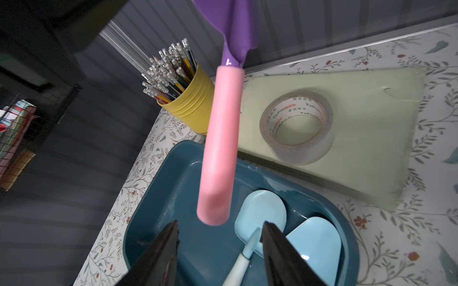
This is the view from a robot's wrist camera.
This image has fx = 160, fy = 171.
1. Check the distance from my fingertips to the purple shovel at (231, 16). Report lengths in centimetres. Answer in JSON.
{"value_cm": 11.5}
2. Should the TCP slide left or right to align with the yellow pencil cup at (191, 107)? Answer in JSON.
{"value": "left"}
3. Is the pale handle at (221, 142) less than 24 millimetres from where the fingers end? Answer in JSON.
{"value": false}
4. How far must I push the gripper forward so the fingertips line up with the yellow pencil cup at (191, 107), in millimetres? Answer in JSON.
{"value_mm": 245}
